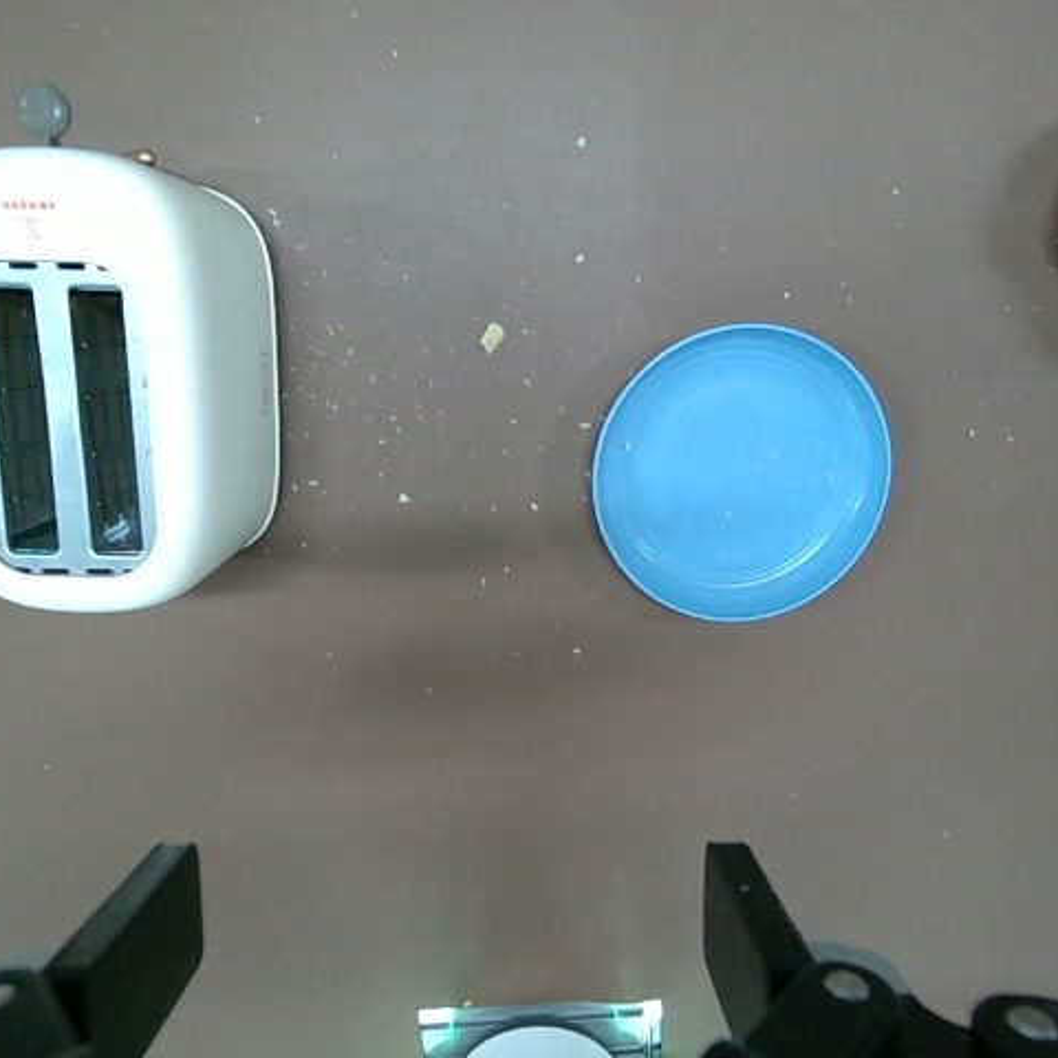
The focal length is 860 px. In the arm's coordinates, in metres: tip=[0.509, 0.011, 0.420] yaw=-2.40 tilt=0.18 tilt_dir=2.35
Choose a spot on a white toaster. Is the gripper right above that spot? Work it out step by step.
White toaster: pixel (98, 325)
Going straight down, the gripper lands at: (489, 462)
Gap right in the image: about -0.188 m
Gap up in the image: about 0.098 m
Image right, in the arm's axes = (cos(yaw), sin(yaw)) = (cos(-2.40), sin(-2.40)) = (-0.737, -0.675)
Image up, in the arm's axes = (-sin(yaw), cos(yaw)) = (0.675, -0.737)
Move = gap right * image right + gap up * image up = -0.188 * (-0.737, -0.675) + 0.098 * (0.675, -0.737) = (0.205, 0.055) m
New position = tip + move = (0.509, 0.011) + (0.205, 0.055) = (0.714, 0.066) m
Distance to move = sqrt(0.205^2 + 0.055^2) = 0.212 m
Lined up (within 0.02 m)? 0.212 >= 0.02, so no
